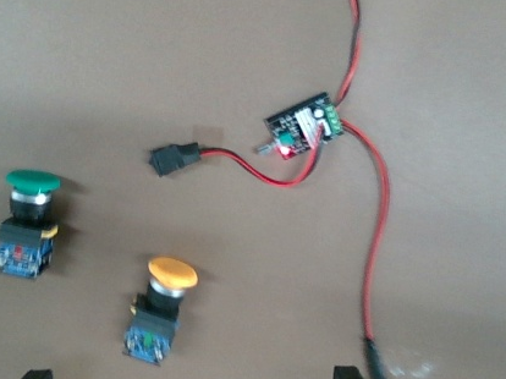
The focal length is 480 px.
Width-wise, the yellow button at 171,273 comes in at 3.6 cm.
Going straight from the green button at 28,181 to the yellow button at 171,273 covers 12.6 cm.
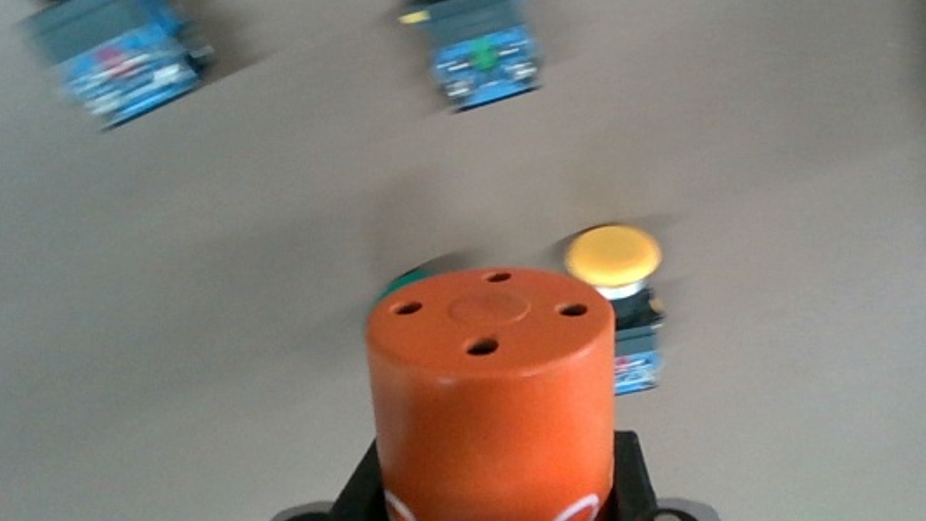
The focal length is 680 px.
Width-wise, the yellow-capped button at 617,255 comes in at 4.0 cm.
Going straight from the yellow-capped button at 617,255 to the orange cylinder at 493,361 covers 19.0 cm.
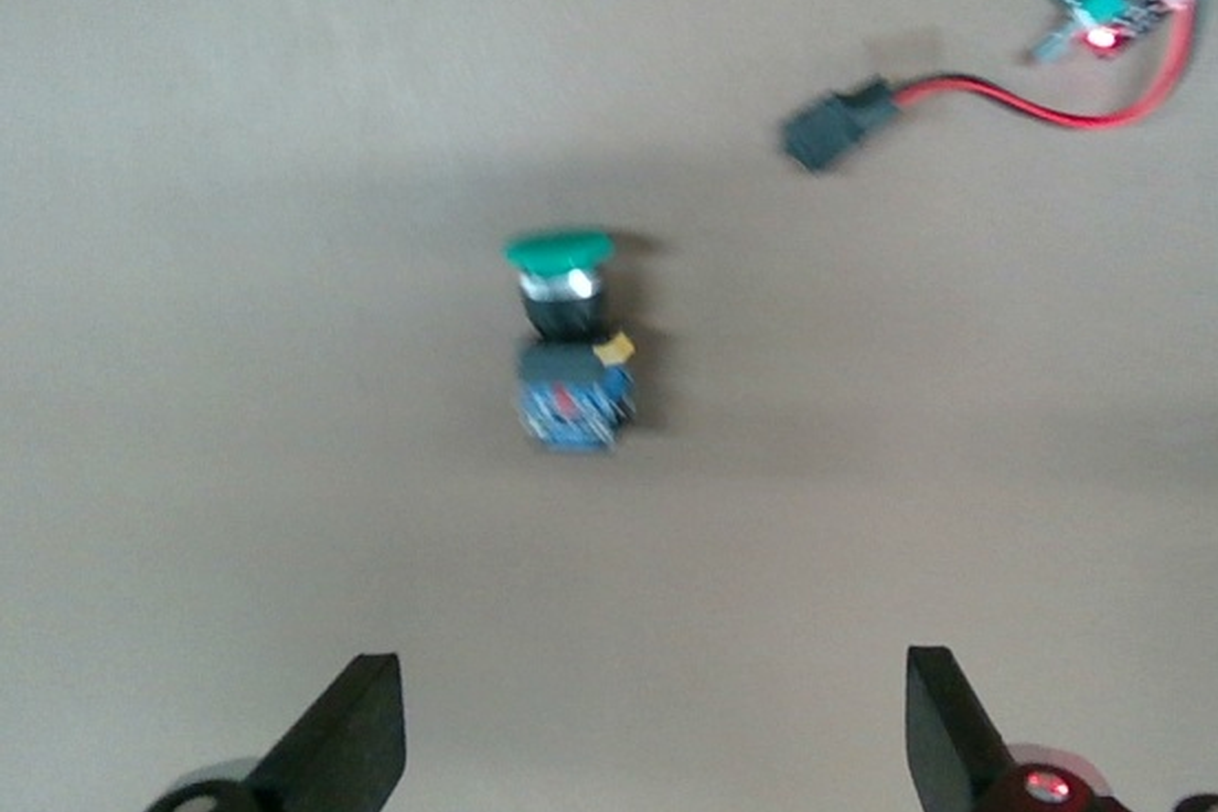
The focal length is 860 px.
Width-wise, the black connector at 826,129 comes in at 1.8 cm.
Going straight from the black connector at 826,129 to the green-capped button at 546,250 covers 10.6 cm.
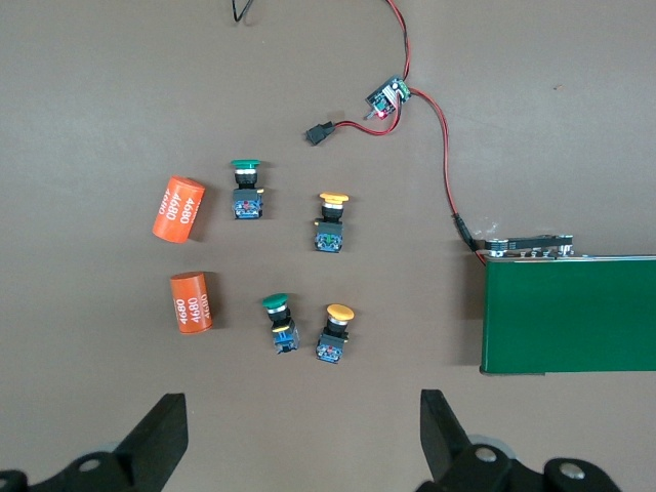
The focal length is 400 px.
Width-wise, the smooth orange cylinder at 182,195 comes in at 4.4 cm.
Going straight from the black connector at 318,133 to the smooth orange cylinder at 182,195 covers 19.4 cm.
